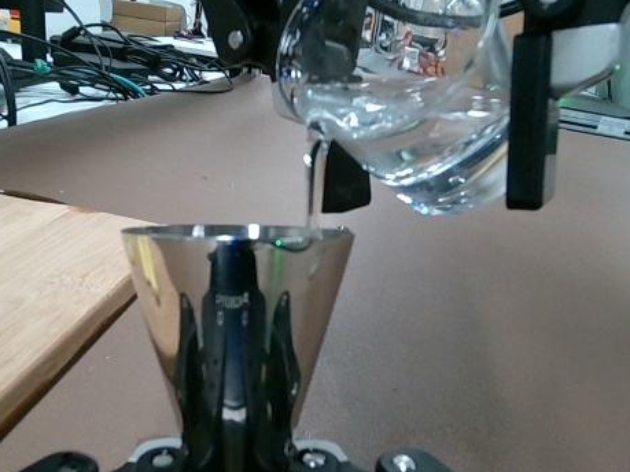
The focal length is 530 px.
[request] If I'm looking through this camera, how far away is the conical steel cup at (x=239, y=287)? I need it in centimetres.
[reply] 10.2 centimetres
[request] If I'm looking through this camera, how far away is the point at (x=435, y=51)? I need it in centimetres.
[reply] 21.8 centimetres
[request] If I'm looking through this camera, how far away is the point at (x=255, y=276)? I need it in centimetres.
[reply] 10.2 centimetres
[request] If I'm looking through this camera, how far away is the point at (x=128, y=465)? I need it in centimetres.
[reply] 11.9 centimetres
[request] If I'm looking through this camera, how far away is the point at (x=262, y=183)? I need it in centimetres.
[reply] 51.5 centimetres
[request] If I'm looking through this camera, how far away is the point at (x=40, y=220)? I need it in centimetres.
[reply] 31.8 centimetres
